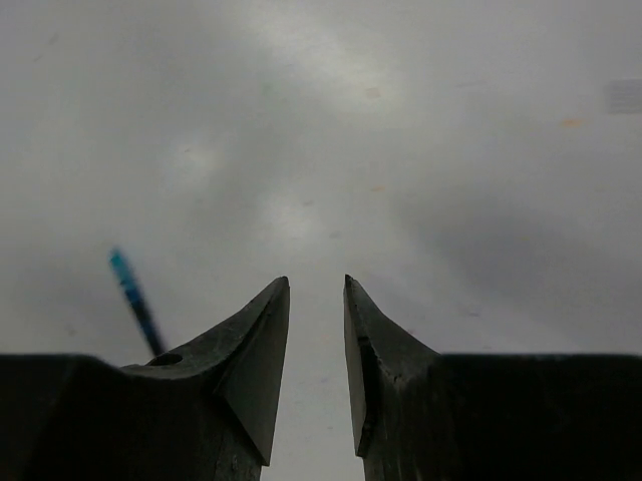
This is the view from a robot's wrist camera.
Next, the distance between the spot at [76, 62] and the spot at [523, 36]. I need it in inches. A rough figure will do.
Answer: 11 in
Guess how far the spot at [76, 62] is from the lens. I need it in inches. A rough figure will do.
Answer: 10 in
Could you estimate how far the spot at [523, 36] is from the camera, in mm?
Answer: 203 mm
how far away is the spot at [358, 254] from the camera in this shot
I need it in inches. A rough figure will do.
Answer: 10 in
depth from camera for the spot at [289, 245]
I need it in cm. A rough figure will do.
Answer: 26 cm
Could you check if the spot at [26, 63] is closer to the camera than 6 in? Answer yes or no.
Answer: no
